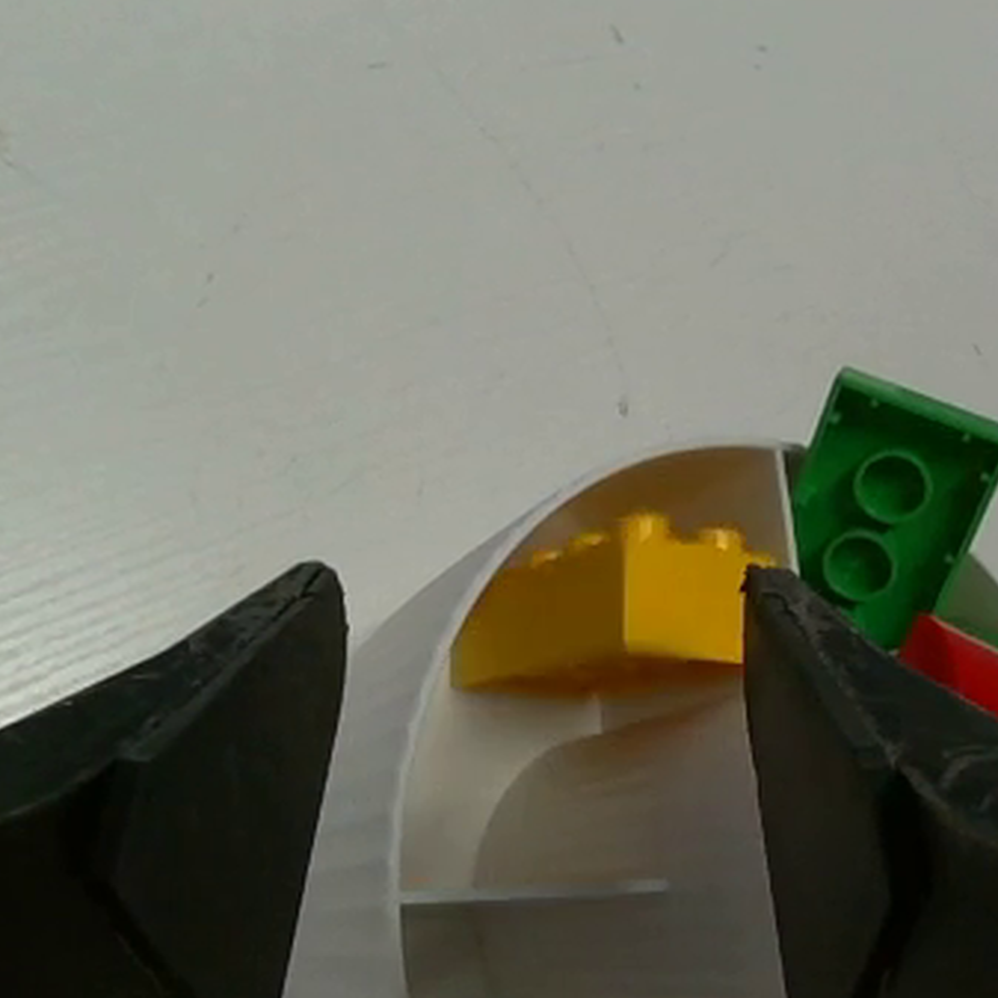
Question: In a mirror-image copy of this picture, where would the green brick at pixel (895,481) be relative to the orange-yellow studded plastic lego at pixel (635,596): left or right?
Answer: left

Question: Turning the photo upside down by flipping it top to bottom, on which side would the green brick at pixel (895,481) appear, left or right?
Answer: right

